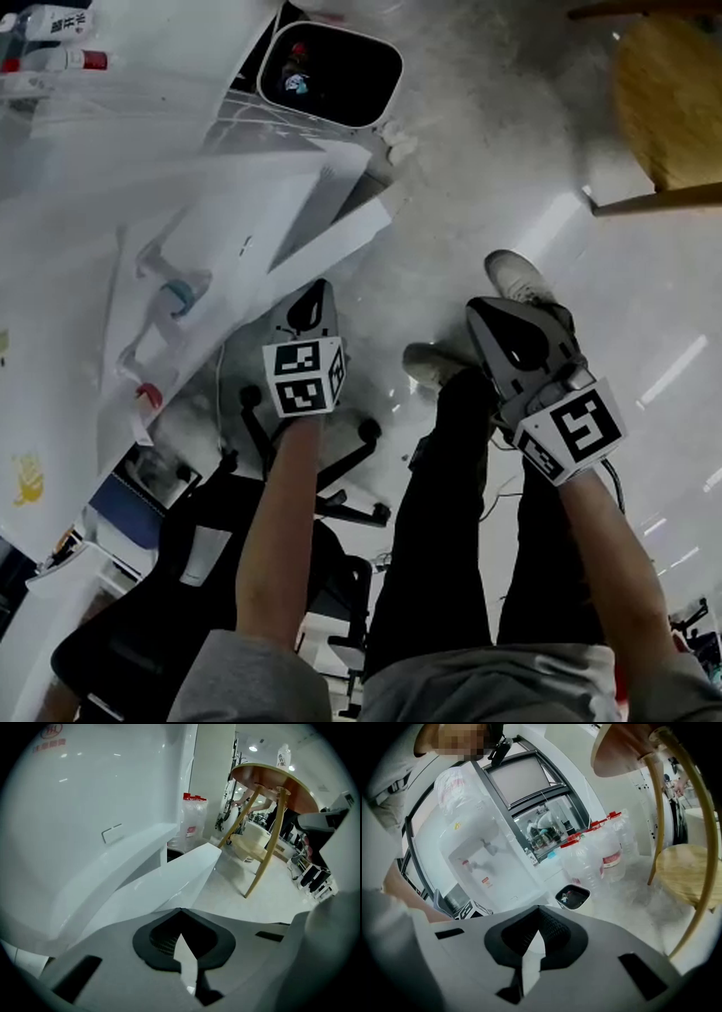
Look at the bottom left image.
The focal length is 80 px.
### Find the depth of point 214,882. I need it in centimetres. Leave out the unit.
60.6

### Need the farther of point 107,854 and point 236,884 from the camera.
point 236,884

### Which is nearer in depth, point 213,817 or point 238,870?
point 238,870

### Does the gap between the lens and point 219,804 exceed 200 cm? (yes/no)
no

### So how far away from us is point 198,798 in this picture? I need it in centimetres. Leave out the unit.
73.4

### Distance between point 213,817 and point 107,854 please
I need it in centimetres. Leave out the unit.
117.3

